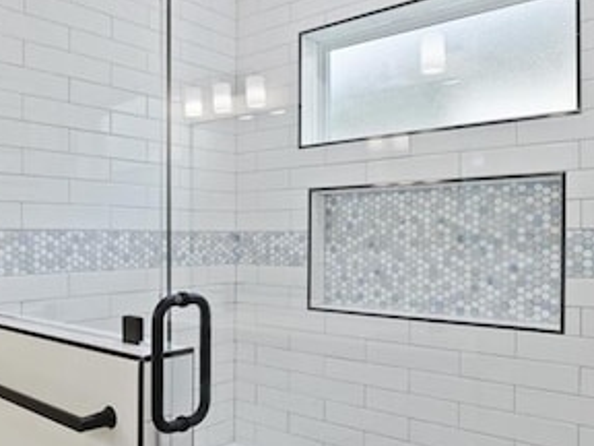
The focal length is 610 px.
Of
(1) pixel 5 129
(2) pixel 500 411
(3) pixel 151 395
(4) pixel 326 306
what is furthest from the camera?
(4) pixel 326 306

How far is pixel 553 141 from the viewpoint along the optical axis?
5.69 ft

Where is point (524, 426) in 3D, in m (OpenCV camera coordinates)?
(0.60, 0.56, 1.74)

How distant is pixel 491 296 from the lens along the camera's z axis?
1.83 m

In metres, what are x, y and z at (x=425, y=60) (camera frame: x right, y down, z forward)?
(0.38, -0.50, 2.03)

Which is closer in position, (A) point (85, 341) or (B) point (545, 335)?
(A) point (85, 341)

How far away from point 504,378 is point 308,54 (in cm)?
123

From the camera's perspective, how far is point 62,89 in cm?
150

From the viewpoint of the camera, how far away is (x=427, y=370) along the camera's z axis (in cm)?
190

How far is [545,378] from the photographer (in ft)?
5.61

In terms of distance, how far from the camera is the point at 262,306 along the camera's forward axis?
2184 mm

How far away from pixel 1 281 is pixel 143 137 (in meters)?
0.51

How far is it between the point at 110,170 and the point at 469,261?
1.08 m

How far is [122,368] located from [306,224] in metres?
1.25

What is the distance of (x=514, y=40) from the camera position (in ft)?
6.16

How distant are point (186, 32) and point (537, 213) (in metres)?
1.18

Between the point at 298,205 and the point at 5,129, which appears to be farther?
the point at 298,205

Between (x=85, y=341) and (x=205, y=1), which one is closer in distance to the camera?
(x=85, y=341)

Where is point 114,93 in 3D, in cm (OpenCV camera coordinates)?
(-46, -32, 149)

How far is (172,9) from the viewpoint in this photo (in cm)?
177

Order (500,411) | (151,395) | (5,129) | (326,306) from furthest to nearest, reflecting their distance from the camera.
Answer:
(326,306)
(500,411)
(5,129)
(151,395)

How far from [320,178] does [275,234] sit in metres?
0.25

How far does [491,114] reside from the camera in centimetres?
188
